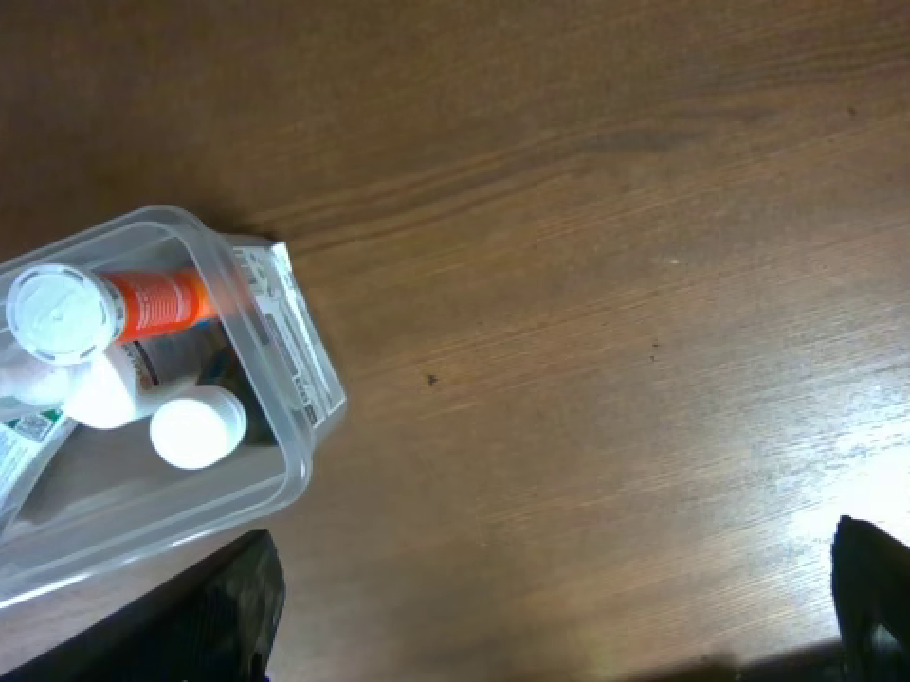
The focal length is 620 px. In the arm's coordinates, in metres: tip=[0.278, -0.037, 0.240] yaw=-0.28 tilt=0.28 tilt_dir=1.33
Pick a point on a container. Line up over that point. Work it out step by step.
Container: pixel (116, 508)
Where the gripper would land: (538, 333)
Offset right in the image: about -0.254 m
Offset up in the image: about -0.108 m
Image right, in the arm's axes = (cos(yaw), sin(yaw)) = (cos(-0.28), sin(-0.28)) = (0.961, -0.276)
Image up, in the arm's axes = (-sin(yaw), cos(yaw)) = (0.276, 0.961)
Move = offset right * image right + offset up * image up = -0.254 * (0.961, -0.276) + (-0.108) * (0.276, 0.961) = (-0.274, -0.034) m
Target = tip + move = (0.278, -0.037) + (-0.274, -0.034) = (0.004, -0.071) m
Distance to move = sqrt((-0.274)^2 + (-0.034)^2) = 0.276 m
Already lined up (within 0.02 m)? 0.276 >= 0.02, so no
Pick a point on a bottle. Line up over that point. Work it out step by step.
Bottle: pixel (78, 311)
Where the gripper would land: (538, 333)
Offset right in the image: about -0.153 m
Offset up in the image: about 0.027 m
Image right, in the arm's axes = (cos(yaw), sin(yaw)) = (cos(-0.28), sin(-0.28)) = (0.961, -0.276)
Image up, in the arm's axes = (-sin(yaw), cos(yaw)) = (0.276, 0.961)
Move = offset right * image right + offset up * image up = -0.153 * (0.961, -0.276) + 0.027 * (0.276, 0.961) = (-0.140, 0.068) m
Target = tip + move = (0.278, -0.037) + (-0.140, 0.068) = (0.138, 0.031) m
Distance to move = sqrt((-0.140)^2 + 0.068^2) = 0.156 m
Already lined up (within 0.02 m)? 0.156 >= 0.02, so no
